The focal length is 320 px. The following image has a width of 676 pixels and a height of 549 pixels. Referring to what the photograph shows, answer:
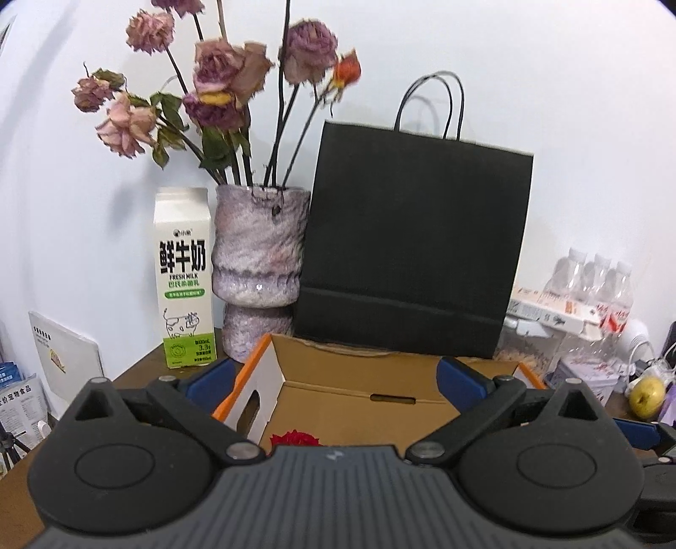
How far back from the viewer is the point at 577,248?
1.334ft

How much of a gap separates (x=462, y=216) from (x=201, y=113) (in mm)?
295

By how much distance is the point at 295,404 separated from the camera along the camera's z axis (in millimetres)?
349

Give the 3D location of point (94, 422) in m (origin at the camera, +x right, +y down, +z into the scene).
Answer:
(-0.059, 0.035, 0.055)

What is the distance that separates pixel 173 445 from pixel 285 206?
0.329 metres

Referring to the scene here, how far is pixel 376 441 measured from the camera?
1.004ft

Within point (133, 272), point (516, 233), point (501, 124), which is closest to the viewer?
point (516, 233)

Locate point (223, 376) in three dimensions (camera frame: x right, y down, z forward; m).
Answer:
(-0.047, 0.040, 0.122)

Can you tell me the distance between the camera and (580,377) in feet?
1.068

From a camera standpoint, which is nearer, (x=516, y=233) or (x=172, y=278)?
(x=516, y=233)

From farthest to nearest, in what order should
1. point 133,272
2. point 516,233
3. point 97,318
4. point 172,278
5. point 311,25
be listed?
point 97,318 > point 133,272 > point 172,278 > point 516,233 > point 311,25

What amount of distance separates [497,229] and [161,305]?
1.335ft

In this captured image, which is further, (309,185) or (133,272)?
(133,272)

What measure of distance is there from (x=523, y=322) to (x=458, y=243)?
13.5 cm

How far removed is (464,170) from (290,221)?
210mm

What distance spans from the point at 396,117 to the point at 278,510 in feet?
1.539

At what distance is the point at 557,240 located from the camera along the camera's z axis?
0.412 meters

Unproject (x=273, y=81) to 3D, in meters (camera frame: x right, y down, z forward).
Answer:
(-0.098, -0.315, 0.417)

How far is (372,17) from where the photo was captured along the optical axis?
1.199 ft

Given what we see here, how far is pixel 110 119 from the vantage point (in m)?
0.230

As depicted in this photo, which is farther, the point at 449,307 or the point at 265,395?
the point at 449,307

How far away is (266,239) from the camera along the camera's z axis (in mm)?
358

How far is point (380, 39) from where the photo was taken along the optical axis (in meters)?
0.375
